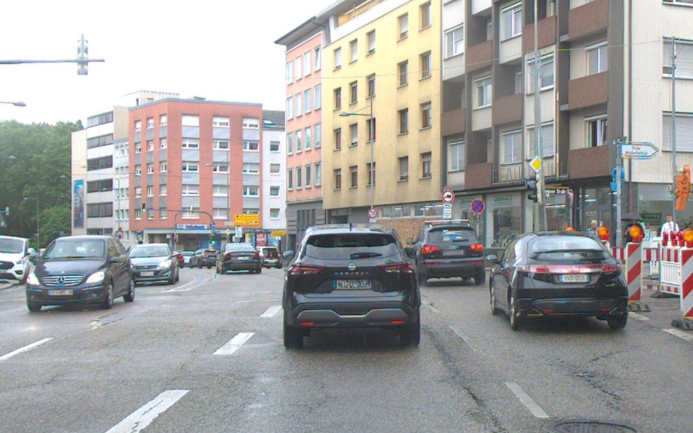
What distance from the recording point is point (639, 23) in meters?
40.6

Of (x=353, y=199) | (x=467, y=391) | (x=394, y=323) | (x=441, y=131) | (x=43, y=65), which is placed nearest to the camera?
(x=467, y=391)

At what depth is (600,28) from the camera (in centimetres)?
4100

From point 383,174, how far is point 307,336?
167 ft

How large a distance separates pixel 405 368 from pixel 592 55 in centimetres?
3405

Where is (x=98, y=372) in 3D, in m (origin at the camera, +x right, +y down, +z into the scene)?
(-2.83, 1.70, 11.43)

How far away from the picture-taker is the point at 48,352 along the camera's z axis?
1370cm

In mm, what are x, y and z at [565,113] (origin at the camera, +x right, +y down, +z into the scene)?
(9764, -4384, 44013)

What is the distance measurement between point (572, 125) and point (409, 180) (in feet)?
55.4

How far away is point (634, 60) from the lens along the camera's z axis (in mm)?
40499

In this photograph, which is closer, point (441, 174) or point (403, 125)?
point (441, 174)

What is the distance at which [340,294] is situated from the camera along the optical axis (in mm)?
12353

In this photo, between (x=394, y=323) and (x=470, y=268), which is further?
(x=470, y=268)

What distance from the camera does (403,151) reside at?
199ft

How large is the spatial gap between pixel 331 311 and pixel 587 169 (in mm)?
31365

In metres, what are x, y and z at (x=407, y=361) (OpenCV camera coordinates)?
(0.74, 1.68, 12.03)

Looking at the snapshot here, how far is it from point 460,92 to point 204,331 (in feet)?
135

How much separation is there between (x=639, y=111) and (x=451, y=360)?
30899 mm

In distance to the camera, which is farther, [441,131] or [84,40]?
[441,131]

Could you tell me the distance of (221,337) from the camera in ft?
49.0

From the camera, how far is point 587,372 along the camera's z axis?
10842 mm

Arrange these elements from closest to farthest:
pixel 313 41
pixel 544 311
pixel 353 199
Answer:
pixel 544 311 < pixel 353 199 < pixel 313 41

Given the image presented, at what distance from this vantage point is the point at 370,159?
215ft
